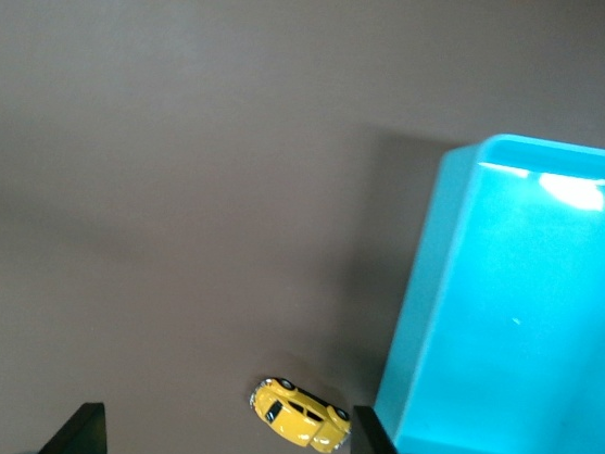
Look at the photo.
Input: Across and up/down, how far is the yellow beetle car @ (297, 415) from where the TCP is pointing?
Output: right: 5.1 centimeters and down: 12.6 centimeters
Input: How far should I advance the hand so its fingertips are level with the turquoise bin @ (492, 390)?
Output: about 25.9 centimeters
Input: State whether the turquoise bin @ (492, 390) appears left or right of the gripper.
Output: right
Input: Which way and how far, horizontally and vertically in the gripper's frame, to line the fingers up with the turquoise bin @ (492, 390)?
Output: right: 25.6 centimeters and down: 10.5 centimeters
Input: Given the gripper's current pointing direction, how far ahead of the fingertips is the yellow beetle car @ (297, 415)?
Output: about 25.0 centimeters
